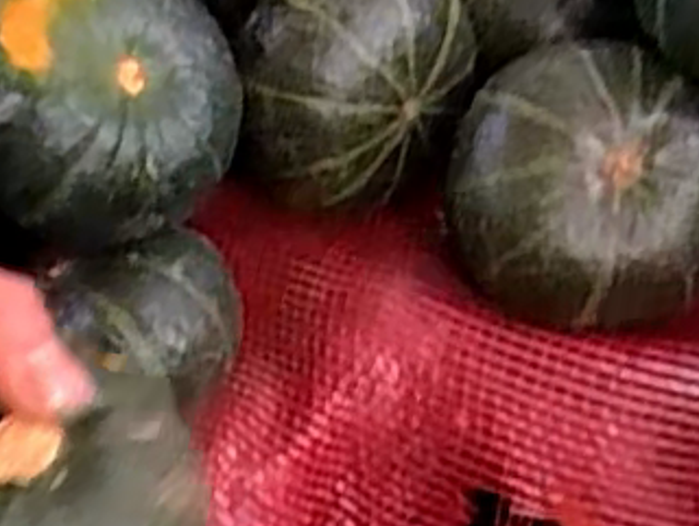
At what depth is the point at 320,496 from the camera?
0.448 metres

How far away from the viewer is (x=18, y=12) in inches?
16.03

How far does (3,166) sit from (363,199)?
0.461 feet

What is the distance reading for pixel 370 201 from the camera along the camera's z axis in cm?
48.4

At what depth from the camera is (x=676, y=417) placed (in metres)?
0.435

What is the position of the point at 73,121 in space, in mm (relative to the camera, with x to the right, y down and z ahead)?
(-87, -45, 398)

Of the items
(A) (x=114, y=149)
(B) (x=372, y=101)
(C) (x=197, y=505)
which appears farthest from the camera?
(B) (x=372, y=101)

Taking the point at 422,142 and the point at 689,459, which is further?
the point at 422,142

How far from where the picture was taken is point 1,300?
0.271 metres

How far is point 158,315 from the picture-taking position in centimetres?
41.2

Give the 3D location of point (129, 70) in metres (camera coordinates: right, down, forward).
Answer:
(-0.072, -0.063, 0.416)

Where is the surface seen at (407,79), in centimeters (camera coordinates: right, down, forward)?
(2.0, -6.5, 45.7)

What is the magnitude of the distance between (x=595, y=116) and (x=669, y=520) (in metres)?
0.133

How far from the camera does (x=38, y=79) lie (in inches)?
15.42

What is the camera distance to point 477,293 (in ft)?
1.460

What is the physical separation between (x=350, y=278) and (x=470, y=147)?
0.063 metres

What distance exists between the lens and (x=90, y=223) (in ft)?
1.366

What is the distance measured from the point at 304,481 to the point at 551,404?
0.088 m

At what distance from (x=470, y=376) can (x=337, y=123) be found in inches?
3.91

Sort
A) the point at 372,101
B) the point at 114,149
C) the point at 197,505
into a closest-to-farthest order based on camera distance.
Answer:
the point at 197,505
the point at 114,149
the point at 372,101

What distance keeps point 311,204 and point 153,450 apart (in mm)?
211

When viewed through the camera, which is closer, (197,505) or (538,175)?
(197,505)
